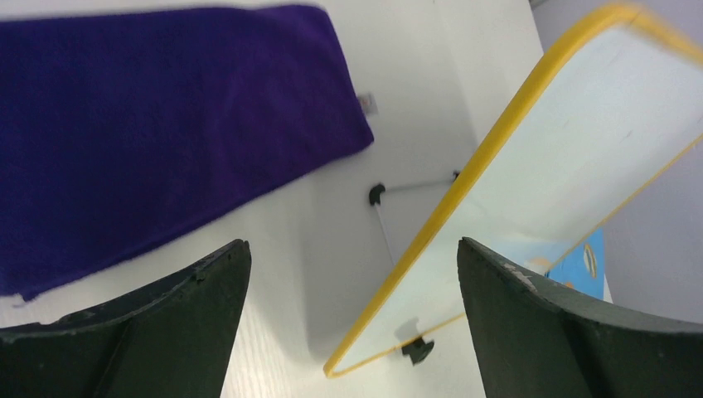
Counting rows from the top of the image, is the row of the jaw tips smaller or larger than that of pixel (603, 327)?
smaller

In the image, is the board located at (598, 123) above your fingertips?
yes

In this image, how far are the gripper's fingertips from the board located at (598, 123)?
13 cm

